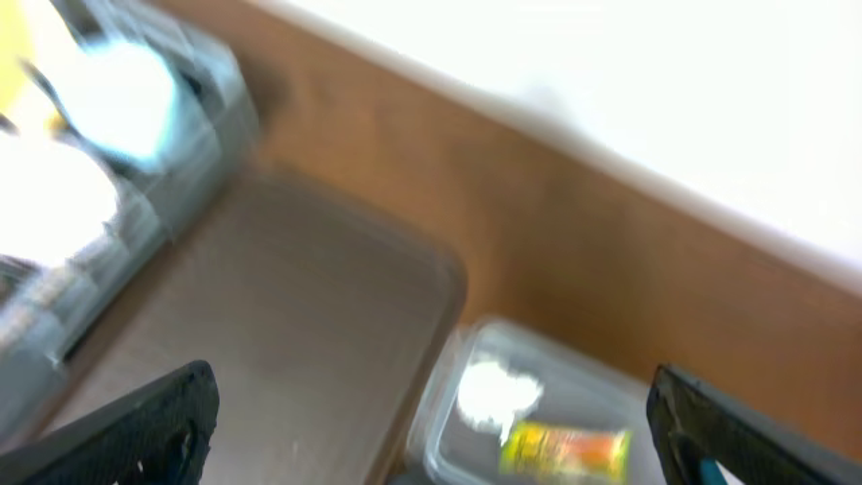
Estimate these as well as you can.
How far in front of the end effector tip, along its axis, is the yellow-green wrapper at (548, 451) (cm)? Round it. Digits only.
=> 23
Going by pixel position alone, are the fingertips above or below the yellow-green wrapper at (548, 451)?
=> above
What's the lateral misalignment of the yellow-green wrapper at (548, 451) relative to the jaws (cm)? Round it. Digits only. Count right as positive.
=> 12
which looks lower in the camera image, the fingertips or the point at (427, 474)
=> the point at (427, 474)
